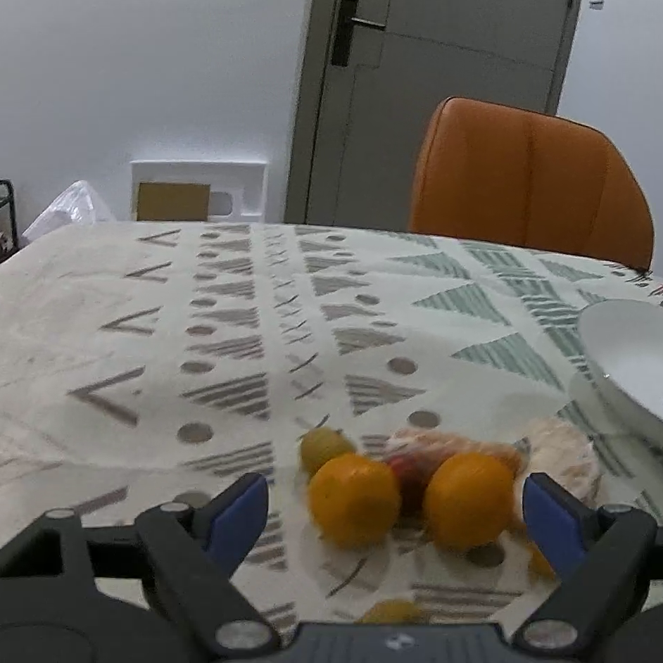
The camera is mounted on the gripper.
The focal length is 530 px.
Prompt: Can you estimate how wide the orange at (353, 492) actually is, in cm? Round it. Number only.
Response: 4

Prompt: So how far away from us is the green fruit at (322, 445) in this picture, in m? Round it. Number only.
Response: 0.24

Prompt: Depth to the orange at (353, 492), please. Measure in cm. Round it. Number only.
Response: 20

